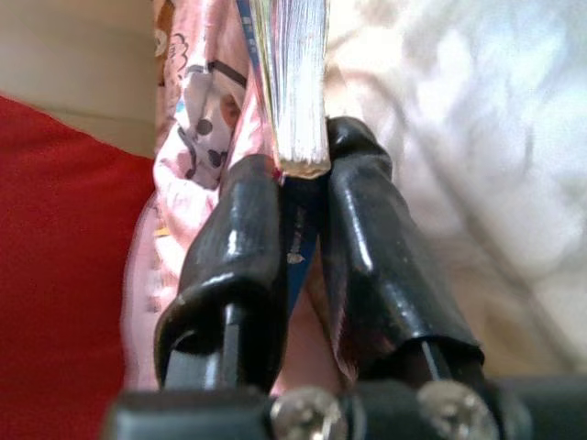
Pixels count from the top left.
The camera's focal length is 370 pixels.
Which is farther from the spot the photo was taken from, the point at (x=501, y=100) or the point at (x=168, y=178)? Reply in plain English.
Of the two, the point at (x=501, y=100) and the point at (x=168, y=178), the farther is the point at (x=168, y=178).
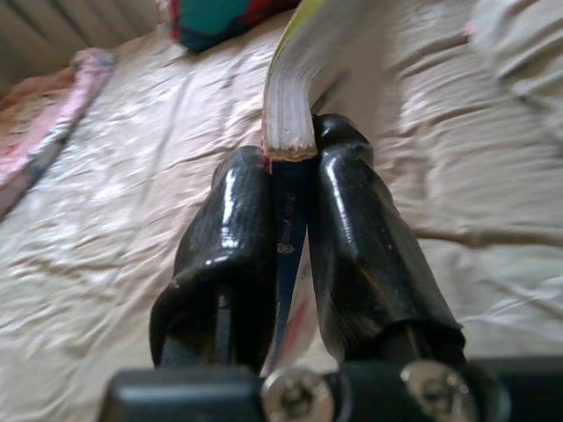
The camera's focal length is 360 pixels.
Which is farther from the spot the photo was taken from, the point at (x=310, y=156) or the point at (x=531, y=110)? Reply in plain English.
Of the two, the point at (x=310, y=156) and the point at (x=531, y=110), the farther is the point at (x=531, y=110).
